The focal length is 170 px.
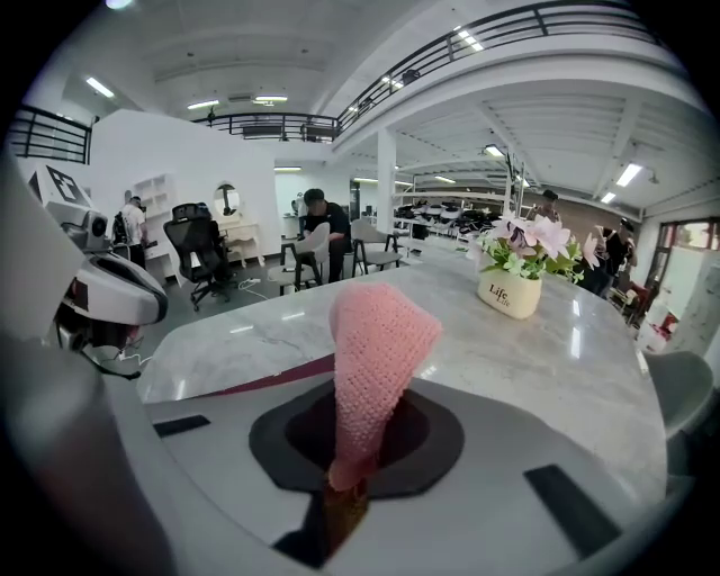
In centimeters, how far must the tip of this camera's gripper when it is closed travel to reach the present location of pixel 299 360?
11.6

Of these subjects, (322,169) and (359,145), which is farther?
(322,169)

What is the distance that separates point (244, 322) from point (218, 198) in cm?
346.3

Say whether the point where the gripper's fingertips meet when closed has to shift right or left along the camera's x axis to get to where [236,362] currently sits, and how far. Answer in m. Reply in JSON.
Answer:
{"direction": "left", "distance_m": 0.154}

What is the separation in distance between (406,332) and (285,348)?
19.4 centimetres

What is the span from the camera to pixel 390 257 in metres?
1.722

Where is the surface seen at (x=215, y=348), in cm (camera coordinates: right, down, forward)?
(-21.3, 9.0, 19.2)

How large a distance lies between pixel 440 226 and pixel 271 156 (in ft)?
10.782

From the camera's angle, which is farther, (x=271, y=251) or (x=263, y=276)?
(x=271, y=251)

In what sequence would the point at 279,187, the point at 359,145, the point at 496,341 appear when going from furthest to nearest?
1. the point at 279,187
2. the point at 359,145
3. the point at 496,341

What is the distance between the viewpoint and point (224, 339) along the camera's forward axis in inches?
8.32

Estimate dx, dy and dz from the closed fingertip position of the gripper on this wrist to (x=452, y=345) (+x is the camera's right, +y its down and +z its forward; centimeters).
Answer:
(13.1, 3.0, 10.4)

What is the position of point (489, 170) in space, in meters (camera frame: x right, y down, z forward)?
(1.778, -1.615, 1.763)

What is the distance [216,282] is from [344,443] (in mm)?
2595

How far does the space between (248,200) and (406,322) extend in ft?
11.779

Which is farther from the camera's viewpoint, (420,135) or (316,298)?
(420,135)

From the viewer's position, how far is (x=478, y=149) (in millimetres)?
2739

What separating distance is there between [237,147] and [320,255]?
317.4 cm

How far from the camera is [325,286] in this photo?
0.380m

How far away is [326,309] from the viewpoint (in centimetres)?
29.4

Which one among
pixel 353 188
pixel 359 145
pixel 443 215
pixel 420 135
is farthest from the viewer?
pixel 353 188

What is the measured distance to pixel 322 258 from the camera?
1.233 m

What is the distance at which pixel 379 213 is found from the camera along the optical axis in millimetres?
3076

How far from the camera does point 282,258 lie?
1468 millimetres

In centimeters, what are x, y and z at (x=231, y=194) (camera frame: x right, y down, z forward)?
(-234.9, -164.5, 236.6)

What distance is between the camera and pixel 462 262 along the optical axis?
22.20 inches

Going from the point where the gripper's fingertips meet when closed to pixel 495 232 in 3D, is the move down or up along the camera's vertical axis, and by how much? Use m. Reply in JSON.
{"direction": "up", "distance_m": 0.150}
